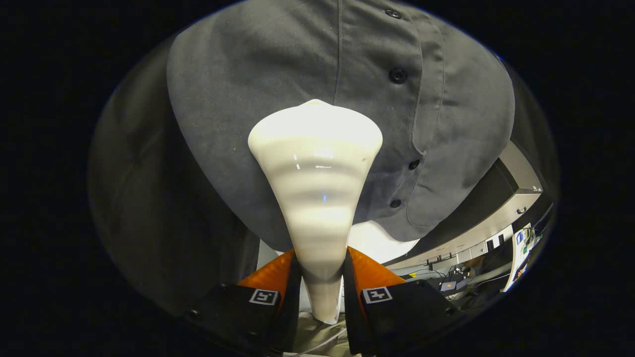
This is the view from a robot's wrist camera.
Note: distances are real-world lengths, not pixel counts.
Question: Please determine how far apart the spot at pixel x=276, y=224 and the spot at pixel x=264, y=126 are. Round it. Answer in a sentence.
Answer: I'd say 0.17 m.

Question: what depth is the spot at pixel x=264, y=126 at
Round it. Tell me briefly.
Answer: Roughly 0.11 m.

Question: What margin of depth does the spot at pixel x=276, y=224 have over the spot at pixel x=394, y=75? Round it. Tell me briefly.
Answer: About 0.13 m.

Question: I'm trying to tell which is farther from the camera, the spot at pixel x=378, y=229 or the spot at pixel x=293, y=117. Answer in a sentence.
Answer: The spot at pixel x=378, y=229 is farther.

Question: Let me know the depth of the spot at pixel x=336, y=102. Round it. Tell me briefly.
Answer: 0.11 m.

Question: Would the spot at pixel x=268, y=207 be more than 0.4 m from the camera in this shot? (yes/no)
Answer: No.

Question: Checking: how far is the spot at pixel x=336, y=102 from the spot at pixel x=378, y=229? Round it. Tell me briefly.
Answer: Just about 0.25 m.

